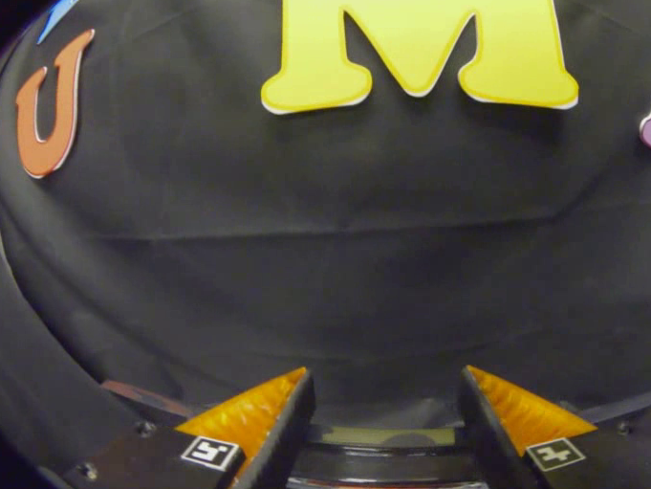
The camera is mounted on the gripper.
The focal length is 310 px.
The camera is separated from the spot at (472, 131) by 0.30 m.
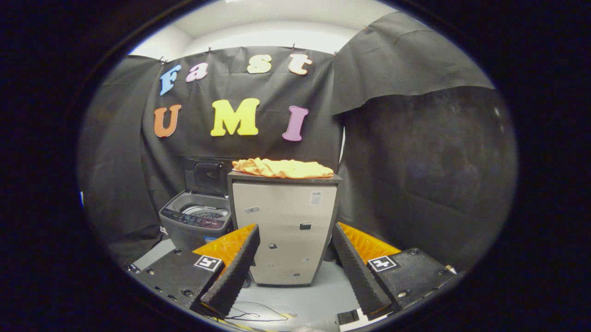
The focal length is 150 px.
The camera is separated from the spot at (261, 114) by 0.98 m.
